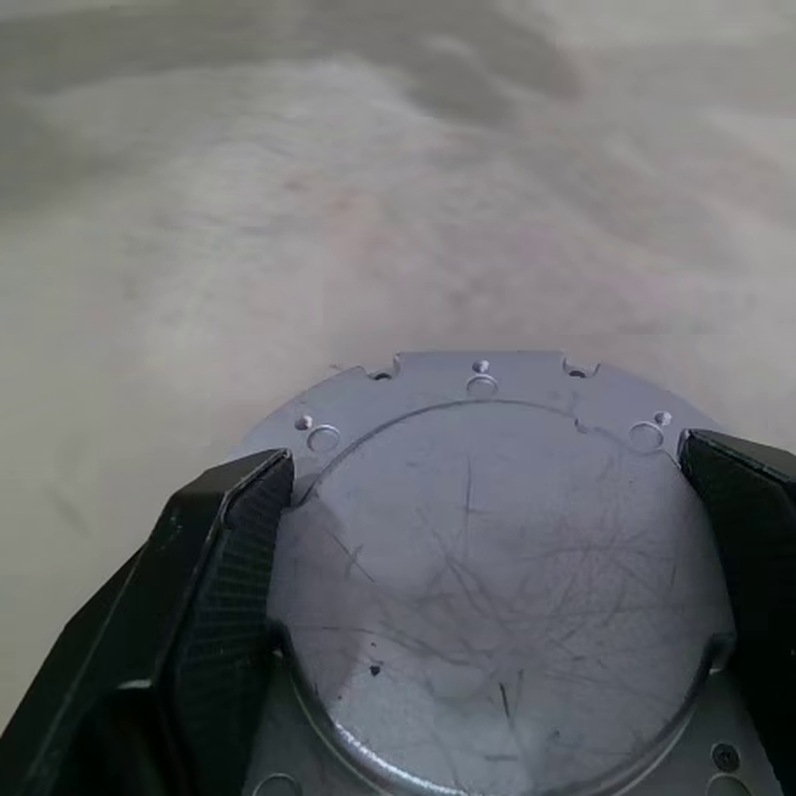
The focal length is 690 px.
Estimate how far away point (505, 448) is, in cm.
10.3
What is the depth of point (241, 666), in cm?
7.6
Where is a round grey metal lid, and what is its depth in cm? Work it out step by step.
Position in the image: (500, 600)
Edge pixels: (268, 607), (715, 557)
Size in the image = √((715 - 268)² + (607 - 557)²) = 450 px
True size ≈ 5.9 cm
Distance from the camera = focal length × true size / size in the image = 690 × 5.9 / 450 = 9.0 cm
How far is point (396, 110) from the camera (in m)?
0.220
